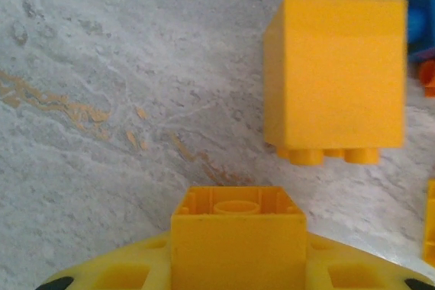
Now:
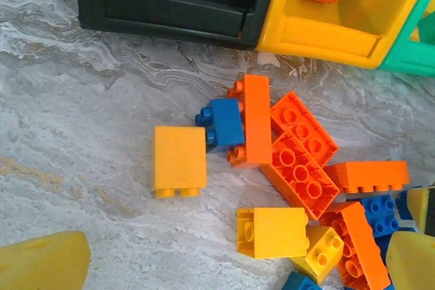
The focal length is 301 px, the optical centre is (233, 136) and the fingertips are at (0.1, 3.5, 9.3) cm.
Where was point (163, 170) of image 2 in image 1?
[301, 107]
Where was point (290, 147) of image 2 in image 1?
out of view
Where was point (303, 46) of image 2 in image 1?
out of view
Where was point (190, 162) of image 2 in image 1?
[365, 88]
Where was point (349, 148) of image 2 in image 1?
out of view
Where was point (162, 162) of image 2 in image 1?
[299, 87]
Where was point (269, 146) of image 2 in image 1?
out of view
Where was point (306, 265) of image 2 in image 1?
out of view
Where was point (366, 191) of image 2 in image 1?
out of view
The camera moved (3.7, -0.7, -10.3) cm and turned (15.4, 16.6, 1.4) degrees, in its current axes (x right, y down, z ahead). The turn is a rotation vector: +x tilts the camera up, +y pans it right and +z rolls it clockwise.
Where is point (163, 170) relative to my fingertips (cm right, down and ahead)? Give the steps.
Same point in image 1: (301, 107)
Lens distortion: small
Without the rotation = (301, 107) rotated by (-15.4, -16.6, -1.4) degrees = (213, 188)
Parallax in x = 213 − 163 = 50 px
Pixels from centre = 213 − 233 = -20 px
Depth = (focal length × move right − pixels from centre × move ahead) / parallax = (301 × 3.7 − (-20) × (-10.3)) / 50 = (1113.7 − 206) / 50 = 907.7 / 50 = 18.2 cm
Right of the camera = (x − centre x) × depth / focal length = (163 − 233) × 18.2 / 301 = -4.2 cm
Down from the camera = (y − centre y) × depth / focal length = (170 − 136) × 18.2 / 301 = 2.1 cm
Offset = (right, down, depth) − fingertips = (-4.2, 2.1, 18.2) − (0.1, 3.5, 9.3) = (-4.3, -1.4, 8.9) cm
Between the fingers? no
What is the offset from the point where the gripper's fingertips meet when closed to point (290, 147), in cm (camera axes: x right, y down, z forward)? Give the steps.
Same point in image 1: out of view, so can't triangulate
Estimated depth ≈ 23.4 cm
Right of the camera = (x − centre x) × depth / focal length = (290 − 233) × 23.4 / 301 = 4.4 cm
Down from the camera = (y − centre y) × depth / focal length = (147 − 136) × 23.4 / 301 = 0.9 cm
Offset = (right, down, depth) − fingertips = (4.4, 0.9, 23.4) − (0.1, 3.5, 9.3) = (4.3, -2.6, 14.1) cm
Between the fingers? no
